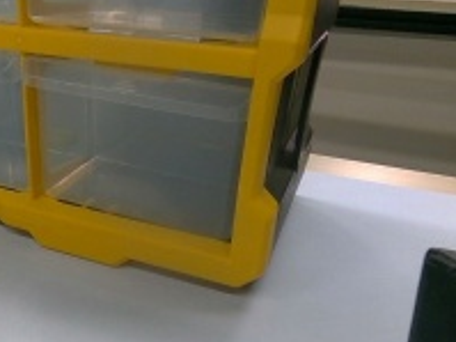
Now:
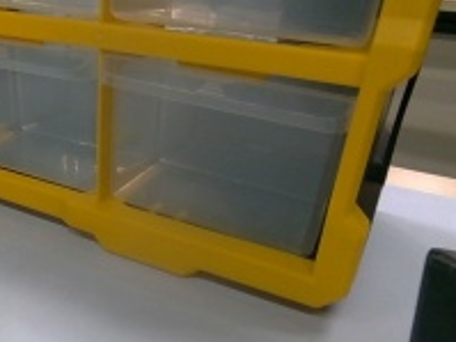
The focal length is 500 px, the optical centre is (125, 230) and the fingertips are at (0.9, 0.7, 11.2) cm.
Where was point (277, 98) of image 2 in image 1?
[185, 91]
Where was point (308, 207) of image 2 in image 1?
[223, 194]
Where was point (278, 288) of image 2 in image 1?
[201, 271]
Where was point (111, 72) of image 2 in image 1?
[33, 74]
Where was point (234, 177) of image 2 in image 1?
[161, 170]
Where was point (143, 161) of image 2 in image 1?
[76, 159]
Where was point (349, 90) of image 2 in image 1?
[246, 82]
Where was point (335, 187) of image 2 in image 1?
[241, 172]
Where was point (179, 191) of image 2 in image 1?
[111, 186]
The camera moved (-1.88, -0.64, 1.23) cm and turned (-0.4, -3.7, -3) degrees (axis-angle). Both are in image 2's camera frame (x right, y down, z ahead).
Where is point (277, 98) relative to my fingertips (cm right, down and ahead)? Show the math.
Match in image 1: (185, 91)
Lens distortion: small
Without the rotation = (185, 91) rotated by (0.4, 3.7, 3) degrees = (226, 90)
Parallax in x = 226 − 277 = -51 px
Pixels from centre = 226 − 125 = 101 px
Depth = (focal length × move right − pixels from centre × move ahead) ÷ parallax = (500 × (-1.88) − 101 × 1.23) ÷ (-51) = (-940 − 124.23) ÷ (-51) = -1064.23 ÷ (-51) = 20.9 cm
Right of the camera = (x − centre x) × depth ÷ focal length = (277 − 125) × 20.9 ÷ 500 = 6.4 cm
Down from the camera = (y − centre y) × depth ÷ focal length = (98 − 230) × 20.9 ÷ 500 = -5.5 cm
From the fingertips = (right, down, depth) − fingertips = (6.4, -5.5, 20.9) − (0.9, 0.7, 11.2) = (5.5, -6.2, 9.7) cm
Between the fingers? no
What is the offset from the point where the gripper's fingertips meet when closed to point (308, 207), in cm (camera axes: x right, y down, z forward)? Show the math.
Match in image 1: (223, 194)
Lens distortion: small
Without the rotation = (223, 194) rotated by (0.4, 3.7, 3) degrees = (259, 196)
Parallax in x = 259 − 308 = -49 px
Pixels from centre = 259 − 125 = 134 px
Depth = (focal length × move right − pixels from centre × move ahead) ÷ parallax = (500 × (-1.88) − 134 × 1.23) ÷ (-49) = (-940 − 164.82) ÷ (-49) = -1104.82 ÷ (-49) = 22.5 cm
Right of the camera = (x − centre x) × depth ÷ focal length = (308 − 125) × 22.5 ÷ 500 = 8.2 cm
Down from the camera = (y − centre y) × depth ÷ focal length = (207 − 230) × 22.5 ÷ 500 = -1.0 cm
From the fingertips = (right, down, depth) − fingertips = (8.2, -1.0, 22.5) − (0.9, 0.7, 11.2) = (7.3, -1.7, 11.3) cm
Between the fingers? no
